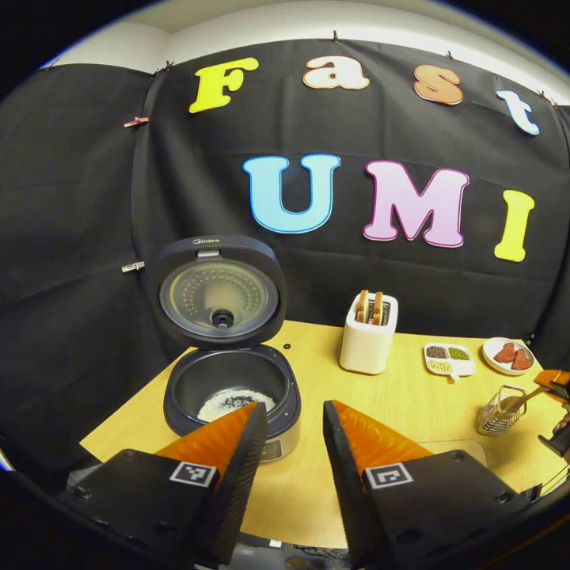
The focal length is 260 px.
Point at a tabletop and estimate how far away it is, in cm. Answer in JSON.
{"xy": [408, 396], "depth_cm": 53.6}
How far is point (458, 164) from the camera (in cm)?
63.5
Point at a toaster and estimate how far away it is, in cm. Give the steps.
Pixel: (369, 342)
Endpoints: (343, 326), (393, 338)
Size in pixels = sqrt((393 - 343)^2 + (338 - 326)^2) = 51 px
True size ≈ 12.5 cm
Depth = focal length * true size / size in pixels = 260 * 12.5 / 51 = 63.7 cm
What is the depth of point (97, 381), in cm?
67.5
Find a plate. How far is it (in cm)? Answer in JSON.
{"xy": [507, 356], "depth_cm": 59.1}
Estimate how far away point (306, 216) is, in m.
0.846
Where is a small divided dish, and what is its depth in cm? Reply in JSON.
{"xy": [449, 360], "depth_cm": 63.5}
